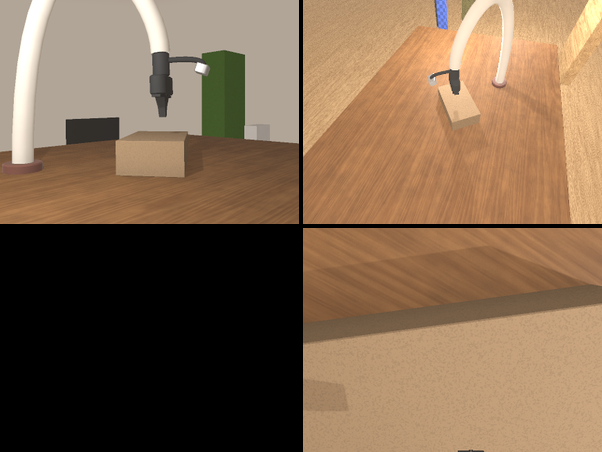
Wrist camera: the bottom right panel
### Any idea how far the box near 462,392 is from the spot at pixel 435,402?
Around 1.8 centimeters, point to point.

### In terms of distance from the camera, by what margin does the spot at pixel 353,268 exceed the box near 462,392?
About 5.1 centimeters further away.

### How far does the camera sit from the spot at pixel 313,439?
17.5 centimeters or so.

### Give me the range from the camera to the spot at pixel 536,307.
The spot at pixel 536,307 sits about 16.6 centimeters away.

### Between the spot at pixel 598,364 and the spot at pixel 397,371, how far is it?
Around 12.4 centimeters, point to point.

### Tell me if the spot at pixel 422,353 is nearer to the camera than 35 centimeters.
yes

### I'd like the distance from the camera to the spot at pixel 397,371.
About 16.2 centimeters from the camera.

